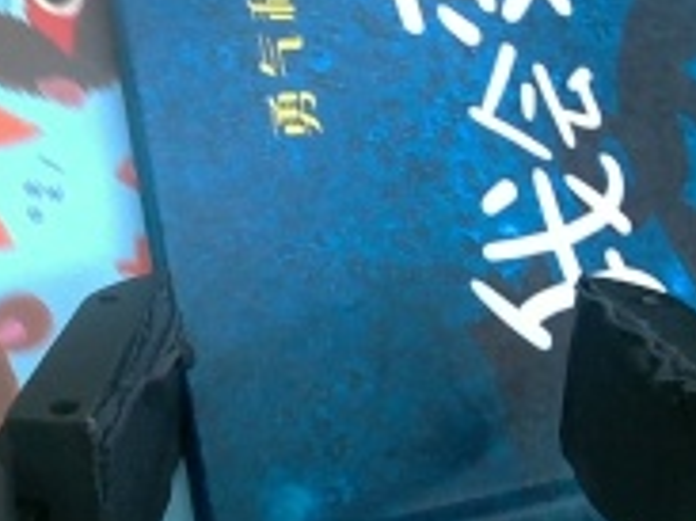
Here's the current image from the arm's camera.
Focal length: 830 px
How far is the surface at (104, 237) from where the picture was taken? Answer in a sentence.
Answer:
From the lens, the surface at (104, 237) is about 111 mm away.
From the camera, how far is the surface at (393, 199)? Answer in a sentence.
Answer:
From the viewpoint of this photo, the surface at (393, 199) is 113 mm away.
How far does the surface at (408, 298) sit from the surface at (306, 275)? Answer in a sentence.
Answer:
The surface at (306, 275) and the surface at (408, 298) are 14 mm apart.
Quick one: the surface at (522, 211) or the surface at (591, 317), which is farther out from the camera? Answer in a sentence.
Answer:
Of the surface at (591, 317) and the surface at (522, 211), the one farther from the camera is the surface at (522, 211).
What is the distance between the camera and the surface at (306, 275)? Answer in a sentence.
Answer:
The surface at (306, 275) is at a depth of 104 mm.
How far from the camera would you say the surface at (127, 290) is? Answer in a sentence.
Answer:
The surface at (127, 290) appears at a camera distance of 91 mm.
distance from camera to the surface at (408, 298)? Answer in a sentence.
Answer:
The depth at the surface at (408, 298) is 108 mm.
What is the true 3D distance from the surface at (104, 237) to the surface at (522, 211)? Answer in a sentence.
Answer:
Measured in 3D, the distance from the surface at (104, 237) to the surface at (522, 211) is 60 mm.
